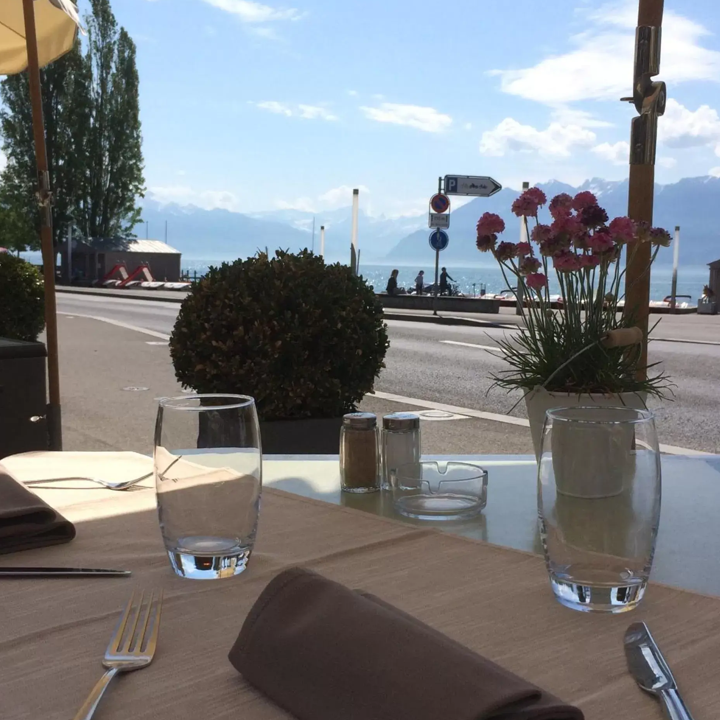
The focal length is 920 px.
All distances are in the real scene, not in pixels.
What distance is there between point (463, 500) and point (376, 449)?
0.22 meters

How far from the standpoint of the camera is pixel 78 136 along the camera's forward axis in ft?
138

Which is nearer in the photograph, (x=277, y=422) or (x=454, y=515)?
(x=454, y=515)

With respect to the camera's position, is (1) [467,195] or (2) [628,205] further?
(1) [467,195]

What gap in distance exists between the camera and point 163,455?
3.68ft

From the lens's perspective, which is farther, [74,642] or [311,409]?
[311,409]

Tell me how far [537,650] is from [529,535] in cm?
50

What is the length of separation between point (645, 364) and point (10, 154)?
4394 cm

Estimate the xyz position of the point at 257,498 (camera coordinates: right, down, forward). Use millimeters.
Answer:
(-129, 174, 1159)

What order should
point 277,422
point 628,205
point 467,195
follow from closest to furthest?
point 628,205, point 277,422, point 467,195

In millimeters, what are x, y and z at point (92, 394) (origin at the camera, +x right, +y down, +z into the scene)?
(-2582, 330, 8839)

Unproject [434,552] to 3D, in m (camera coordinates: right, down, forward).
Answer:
(0.10, 0.27, 1.28)

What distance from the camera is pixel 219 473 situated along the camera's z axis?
3.69 feet

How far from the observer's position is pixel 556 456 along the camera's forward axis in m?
1.01

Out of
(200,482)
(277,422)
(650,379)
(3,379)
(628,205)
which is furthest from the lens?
(3,379)

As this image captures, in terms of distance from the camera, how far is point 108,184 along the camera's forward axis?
44.1m

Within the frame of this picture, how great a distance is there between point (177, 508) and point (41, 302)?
7.46 meters

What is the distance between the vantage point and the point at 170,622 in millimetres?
1025

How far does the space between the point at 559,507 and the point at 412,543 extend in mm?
358

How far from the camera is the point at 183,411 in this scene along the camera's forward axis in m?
1.12

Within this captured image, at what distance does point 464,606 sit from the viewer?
1069 millimetres

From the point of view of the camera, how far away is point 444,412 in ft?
26.8

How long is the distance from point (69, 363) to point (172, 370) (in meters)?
1.27
